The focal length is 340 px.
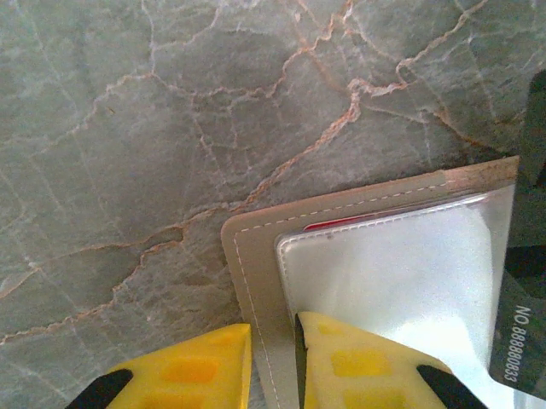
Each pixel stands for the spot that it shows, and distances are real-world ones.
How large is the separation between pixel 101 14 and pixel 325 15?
4.7cm

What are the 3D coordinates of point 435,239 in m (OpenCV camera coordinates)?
(0.044, 0.009, 0.089)

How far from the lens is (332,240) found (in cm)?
8.7

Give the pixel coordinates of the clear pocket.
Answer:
(393, 281)

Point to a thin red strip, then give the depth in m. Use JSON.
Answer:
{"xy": [331, 224], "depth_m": 0.087}

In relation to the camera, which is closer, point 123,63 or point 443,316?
point 123,63

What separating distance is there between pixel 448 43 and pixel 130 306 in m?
0.10

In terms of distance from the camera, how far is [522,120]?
87mm

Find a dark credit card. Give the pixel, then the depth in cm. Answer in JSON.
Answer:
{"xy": [522, 324], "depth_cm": 8.8}

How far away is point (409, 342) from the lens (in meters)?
0.10

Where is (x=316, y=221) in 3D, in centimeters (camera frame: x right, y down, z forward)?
(1.3, 0.4, 8.8)

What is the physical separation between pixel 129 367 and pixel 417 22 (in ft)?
0.32

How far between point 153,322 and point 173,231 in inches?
1.10

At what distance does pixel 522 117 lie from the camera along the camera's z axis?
8.7 cm

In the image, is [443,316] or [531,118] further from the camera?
[443,316]

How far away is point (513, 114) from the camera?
3.41 inches

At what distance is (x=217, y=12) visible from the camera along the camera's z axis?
7.0cm

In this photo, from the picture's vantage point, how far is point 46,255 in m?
0.08

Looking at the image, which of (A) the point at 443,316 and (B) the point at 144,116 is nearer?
(B) the point at 144,116

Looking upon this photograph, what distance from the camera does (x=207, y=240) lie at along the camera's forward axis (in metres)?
0.09
